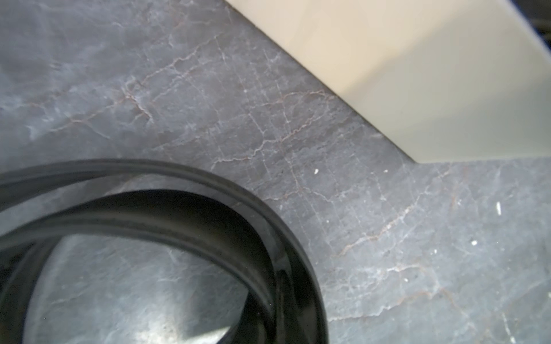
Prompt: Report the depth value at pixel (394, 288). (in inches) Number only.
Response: 3.5

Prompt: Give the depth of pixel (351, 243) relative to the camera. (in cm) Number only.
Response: 8.5

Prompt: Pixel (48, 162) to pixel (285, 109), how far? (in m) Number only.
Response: 0.117

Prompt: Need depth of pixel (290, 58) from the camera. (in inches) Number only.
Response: 2.6

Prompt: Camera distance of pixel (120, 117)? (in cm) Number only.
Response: 8.0

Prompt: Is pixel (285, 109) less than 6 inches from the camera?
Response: yes

